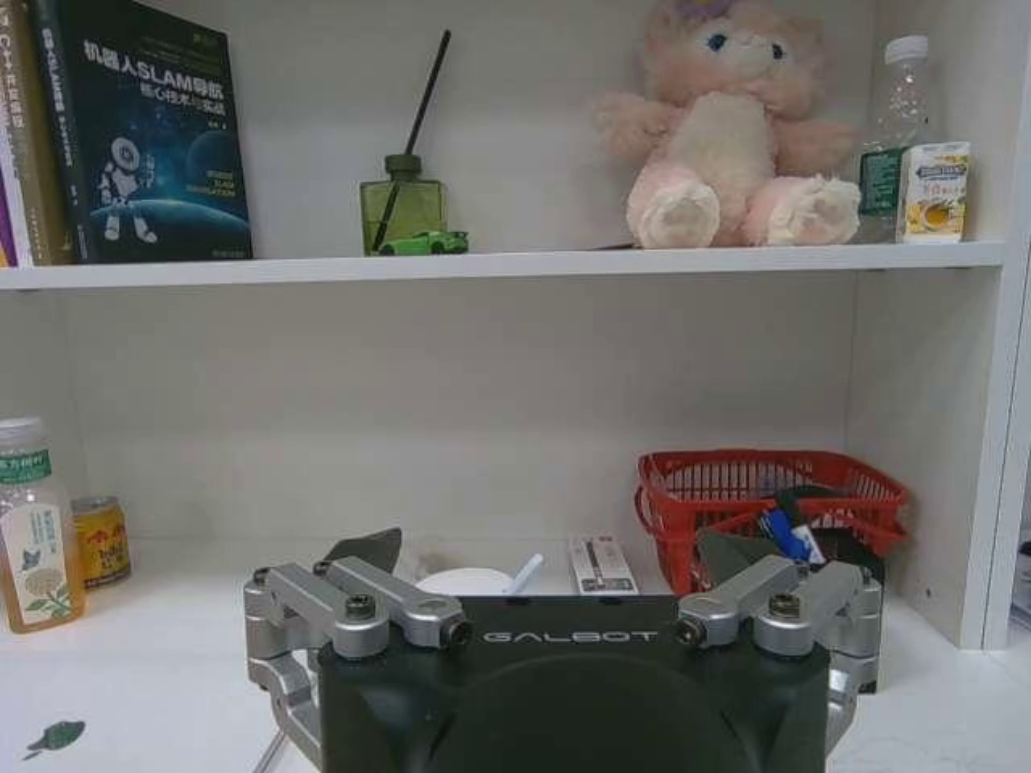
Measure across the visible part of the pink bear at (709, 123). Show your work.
Physical span ≈ 22.2 cm
Edge pixels: (600, 125), (830, 121)
Apparent span = √((830 − 600)² + (125 − 121)²) = 230 px
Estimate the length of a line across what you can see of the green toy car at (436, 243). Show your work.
Physical span ≈ 7.2 cm
Edge pixels: (384, 243), (467, 243)
Apparent span = 467 − 384 = 83 px
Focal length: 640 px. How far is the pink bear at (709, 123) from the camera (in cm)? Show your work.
Depth = focal length × physical span / apparent span = 640 × 22.2 / 230 = 61.8 cm
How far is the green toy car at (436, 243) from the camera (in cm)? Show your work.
Depth = focal length × physical span / apparent span = 640 × 7.2 / 83 = 55.5 cm
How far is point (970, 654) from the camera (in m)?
0.538
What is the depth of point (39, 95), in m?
0.553
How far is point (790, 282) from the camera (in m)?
0.729
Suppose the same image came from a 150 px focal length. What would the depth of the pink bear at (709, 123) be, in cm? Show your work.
Depth = focal length × physical span / apparent span = 150 × 22.2 / 230 = 14.5 cm
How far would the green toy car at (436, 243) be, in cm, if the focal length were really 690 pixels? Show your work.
Depth = focal length × physical span / apparent span = 690 × 7.2 / 83 = 59.9 cm
